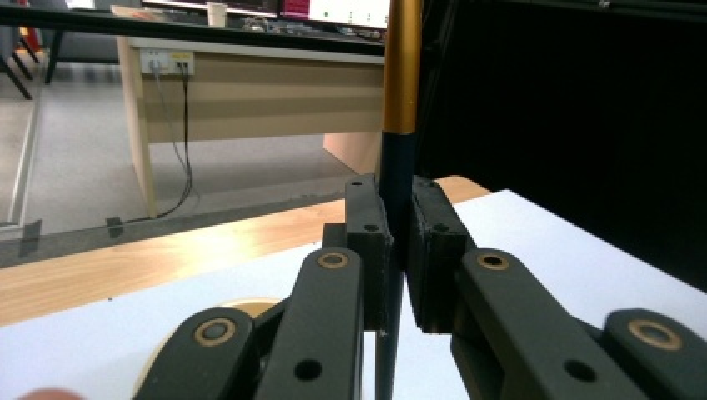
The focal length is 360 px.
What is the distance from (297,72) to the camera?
1531 mm

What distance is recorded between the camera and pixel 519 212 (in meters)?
0.561

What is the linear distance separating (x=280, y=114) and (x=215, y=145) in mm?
833

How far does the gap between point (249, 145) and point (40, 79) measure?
1994 millimetres

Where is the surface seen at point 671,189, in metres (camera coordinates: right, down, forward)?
(0.743, -0.026, 0.840)

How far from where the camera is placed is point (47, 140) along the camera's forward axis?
2013 mm

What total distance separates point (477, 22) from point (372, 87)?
24.27 inches

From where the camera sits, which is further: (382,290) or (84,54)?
(84,54)

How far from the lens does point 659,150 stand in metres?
0.850

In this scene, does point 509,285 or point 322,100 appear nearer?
point 509,285

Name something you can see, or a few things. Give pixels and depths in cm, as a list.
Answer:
- desk (242,85): 144.0 cm

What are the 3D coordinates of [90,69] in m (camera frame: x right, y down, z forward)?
(-2.439, -1.216, 3.329)

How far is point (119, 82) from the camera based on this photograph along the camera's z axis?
3.091m

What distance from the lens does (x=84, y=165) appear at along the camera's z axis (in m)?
1.835

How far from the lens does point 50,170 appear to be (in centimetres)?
175.2

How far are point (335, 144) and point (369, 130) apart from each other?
1.641ft

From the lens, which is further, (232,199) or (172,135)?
(232,199)

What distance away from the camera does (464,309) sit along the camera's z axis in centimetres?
7.4
